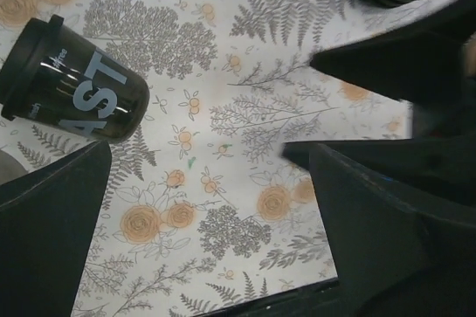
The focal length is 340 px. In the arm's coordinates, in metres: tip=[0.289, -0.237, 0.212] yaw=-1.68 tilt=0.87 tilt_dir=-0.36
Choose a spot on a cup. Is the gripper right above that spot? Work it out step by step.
Cup: at (58, 81)
Spot straight below the gripper: (151, 120)
Gap right in the picture ≈ -0.076 m
Gap up in the picture ≈ 0.034 m
Picture right, in the arm's axes = (cos(yaw), sin(yaw)) = (cos(-1.68), sin(-1.68)) = (-0.109, -0.994)
Picture up, in the arm's axes = (-sin(yaw), cos(yaw)) = (0.994, -0.109)
Move = gap right × picture right + gap up × picture up = -0.076 × (-0.109, -0.994) + 0.034 × (0.994, -0.109) = (0.042, 0.072) m
Target = tip + move = (0.289, -0.237) + (0.042, 0.072) = (0.331, -0.165) m
Length of the move = √(0.042² + 0.072²) = 0.083 m
Lined up (within 0.02 m)? 0.083 ≥ 0.02, so no
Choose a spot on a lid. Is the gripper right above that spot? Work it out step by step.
Lid: at (17, 72)
Spot straight below the gripper: (151, 120)
Gap right in the picture ≈ -0.102 m
Gap up in the picture ≈ 0.039 m
Picture right, in the arm's axes = (cos(yaw), sin(yaw)) = (cos(-1.68), sin(-1.68)) = (-0.109, -0.994)
Picture up, in the arm's axes = (-sin(yaw), cos(yaw)) = (0.994, -0.109)
Move = gap right × picture right + gap up × picture up = -0.102 × (-0.109, -0.994) + 0.039 × (0.994, -0.109) = (0.050, 0.097) m
Target = tip + move = (0.289, -0.237) + (0.050, 0.097) = (0.339, -0.140) m
Length of the move = √(0.050² + 0.097²) = 0.109 m
Lined up (within 0.02 m)? 0.109 ≥ 0.02, so no
